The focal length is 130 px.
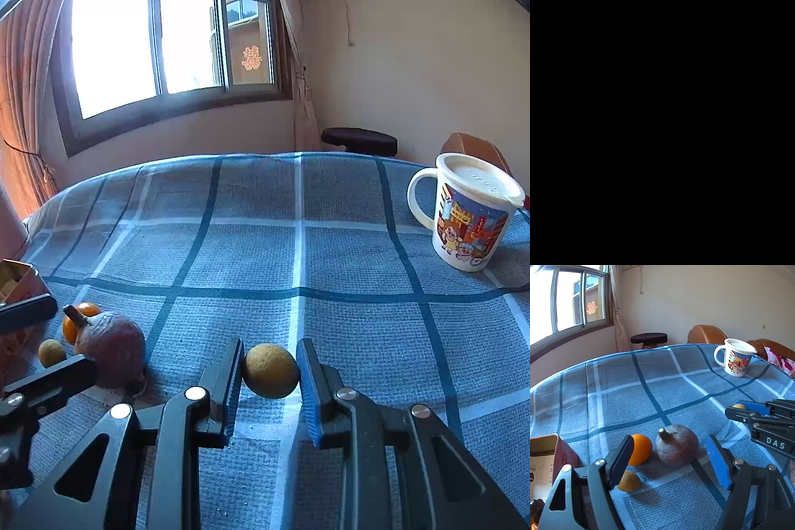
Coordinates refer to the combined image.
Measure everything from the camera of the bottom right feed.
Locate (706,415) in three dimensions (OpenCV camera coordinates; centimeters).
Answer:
(7.5, 3.1, 20.3)

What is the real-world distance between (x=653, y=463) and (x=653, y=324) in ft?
7.901

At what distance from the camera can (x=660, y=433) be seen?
0.115m

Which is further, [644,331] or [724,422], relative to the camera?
[644,331]

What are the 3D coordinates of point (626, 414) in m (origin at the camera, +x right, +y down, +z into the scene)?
(-0.062, 0.030, 0.209)

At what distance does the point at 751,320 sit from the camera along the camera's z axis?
1.634 meters

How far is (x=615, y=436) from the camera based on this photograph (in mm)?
172

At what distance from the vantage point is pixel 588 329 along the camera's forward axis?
1.248 meters

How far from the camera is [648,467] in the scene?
0.135 metres

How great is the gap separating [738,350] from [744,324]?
94.27 inches

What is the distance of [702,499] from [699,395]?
191mm

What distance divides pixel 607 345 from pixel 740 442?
2139mm

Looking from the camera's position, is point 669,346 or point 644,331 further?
point 644,331

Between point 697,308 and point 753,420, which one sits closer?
point 753,420

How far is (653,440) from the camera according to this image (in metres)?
0.168

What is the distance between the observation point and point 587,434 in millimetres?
176

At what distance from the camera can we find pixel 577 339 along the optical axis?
1113 mm
